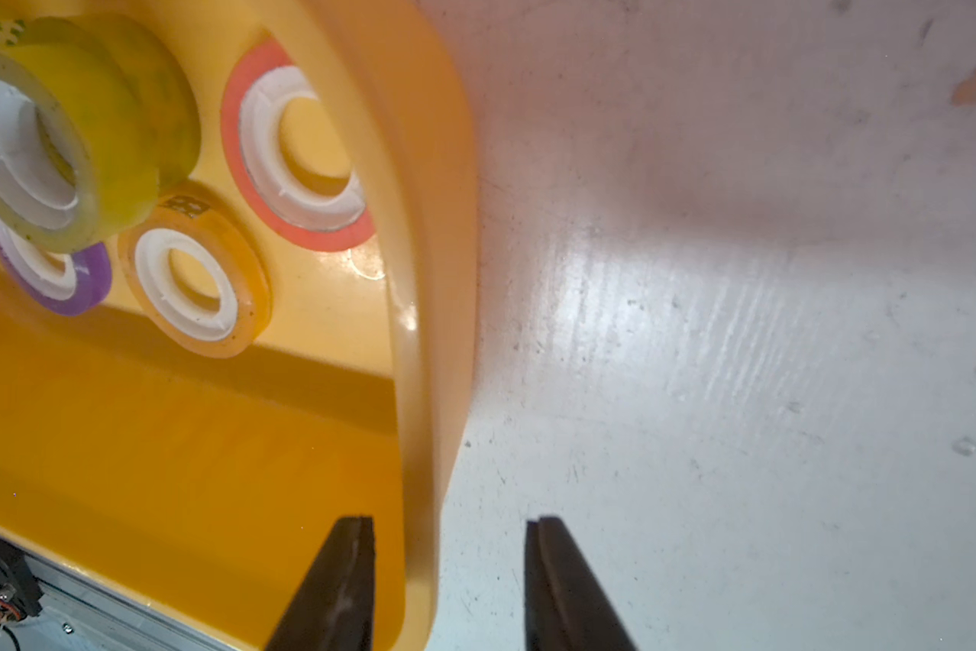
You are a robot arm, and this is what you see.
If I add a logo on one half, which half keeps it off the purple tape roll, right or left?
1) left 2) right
2)
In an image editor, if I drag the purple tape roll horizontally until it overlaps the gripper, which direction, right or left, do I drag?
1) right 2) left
1)
